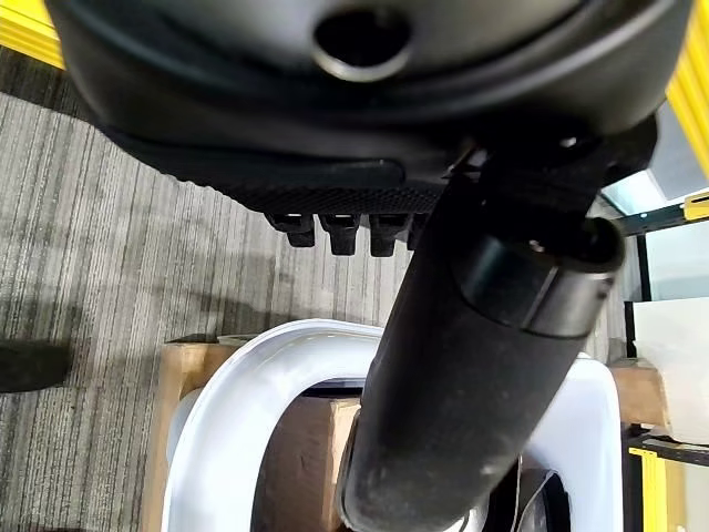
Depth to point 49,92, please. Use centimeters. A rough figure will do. 45 cm.
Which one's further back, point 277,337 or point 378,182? Point 277,337.
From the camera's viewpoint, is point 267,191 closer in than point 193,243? Yep.
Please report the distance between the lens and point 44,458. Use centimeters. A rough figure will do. 40 cm.
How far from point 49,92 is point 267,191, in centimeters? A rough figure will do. 60 cm.
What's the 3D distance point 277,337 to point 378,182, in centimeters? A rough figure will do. 14 cm.
